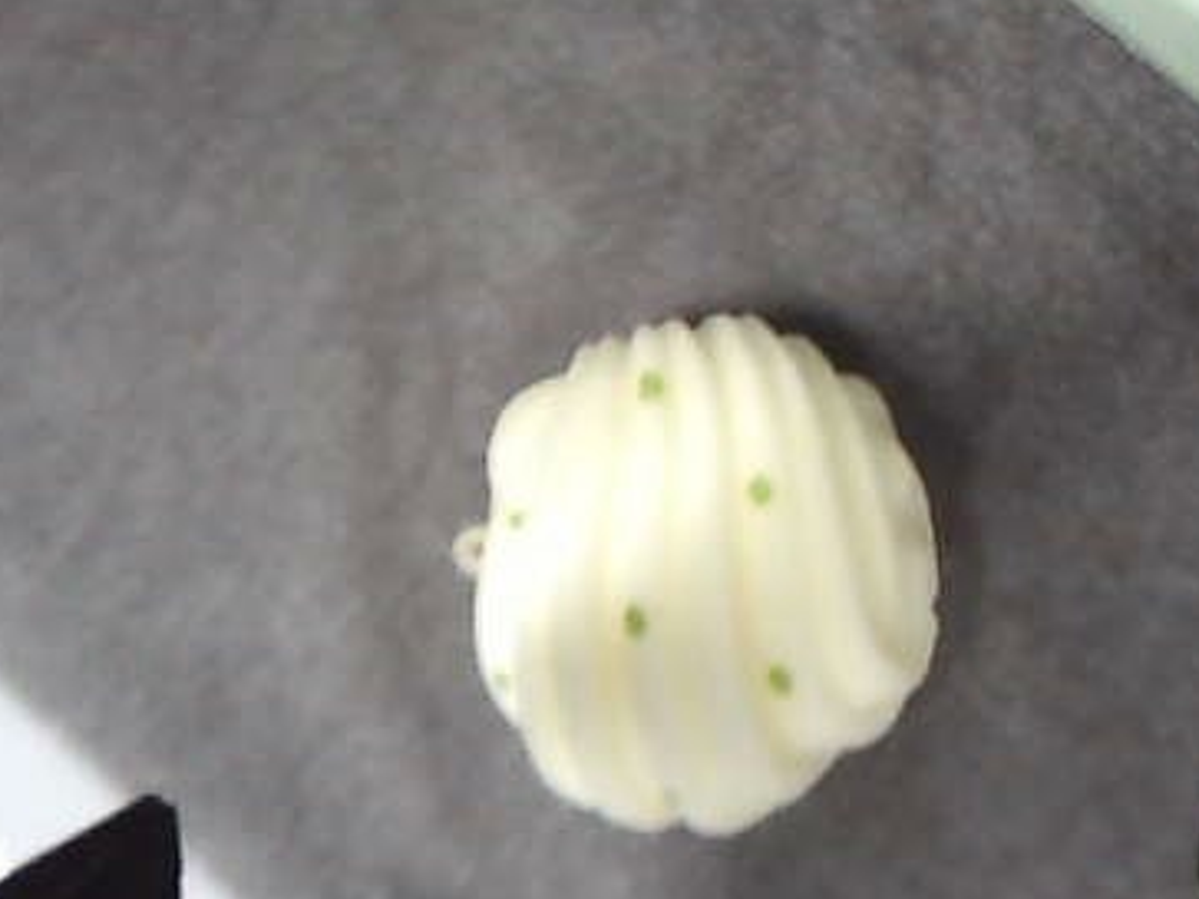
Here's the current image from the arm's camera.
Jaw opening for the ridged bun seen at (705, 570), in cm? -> 5.4
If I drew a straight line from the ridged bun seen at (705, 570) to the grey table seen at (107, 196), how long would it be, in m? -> 0.098
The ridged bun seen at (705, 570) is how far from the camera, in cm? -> 15.7
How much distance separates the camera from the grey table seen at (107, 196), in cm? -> 19.5
